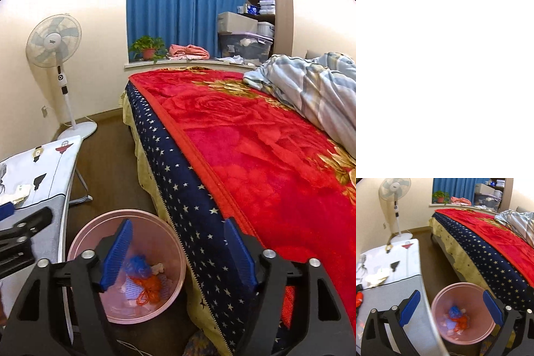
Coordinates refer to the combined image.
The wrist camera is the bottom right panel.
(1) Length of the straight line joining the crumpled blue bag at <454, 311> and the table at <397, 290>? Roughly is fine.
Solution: It comes to 33 centimetres.
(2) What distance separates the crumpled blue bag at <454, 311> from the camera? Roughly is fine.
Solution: It's roughly 43 centimetres from the lens.
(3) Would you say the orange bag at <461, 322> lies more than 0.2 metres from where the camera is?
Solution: Yes
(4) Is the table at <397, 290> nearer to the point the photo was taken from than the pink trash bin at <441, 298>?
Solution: Yes
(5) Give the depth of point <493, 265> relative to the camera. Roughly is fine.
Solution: Close to 26 centimetres.
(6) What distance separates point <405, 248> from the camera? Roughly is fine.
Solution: 44 centimetres from the camera.
